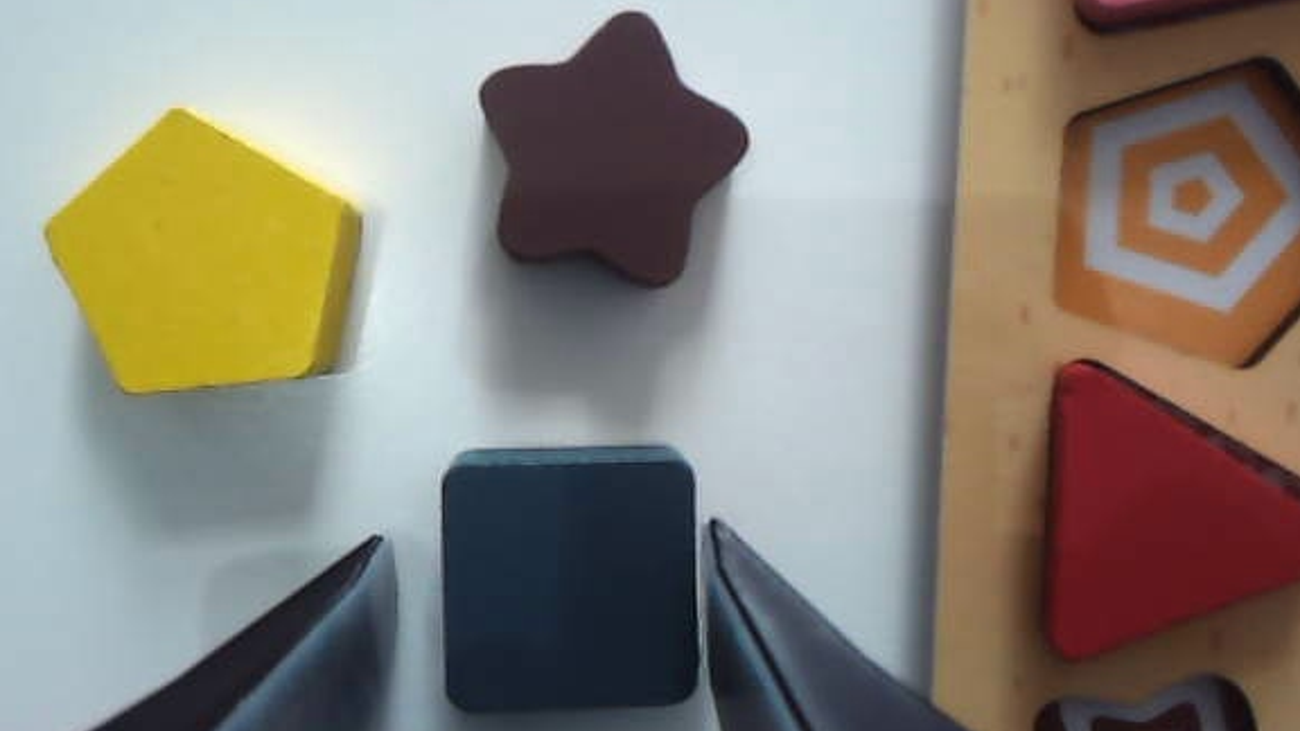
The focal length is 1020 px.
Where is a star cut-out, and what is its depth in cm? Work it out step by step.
Pixel: (617, 147)
Edges: (499, 216), (726, 109)
Span in pixels = √((726 − 499)² + (216 − 109)²) = 251 px
Real span ≈ 3.1 cm
Distance = focal length × real span / span in pixels = 1020 × 3.1 / 251 = 12.6 cm
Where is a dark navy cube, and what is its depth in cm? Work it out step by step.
Pixel: (572, 614)
Edges: (567, 450), (572, 707)
Span in pixels = √((572 − 567)² + (707 − 450)²) = 257 px
Real span ≈ 3.3 cm
Distance = focal length × real span / span in pixels = 1020 × 3.3 / 257 = 13.1 cm
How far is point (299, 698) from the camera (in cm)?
10.6
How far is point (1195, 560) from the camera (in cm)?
12.2
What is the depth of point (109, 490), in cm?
14.1
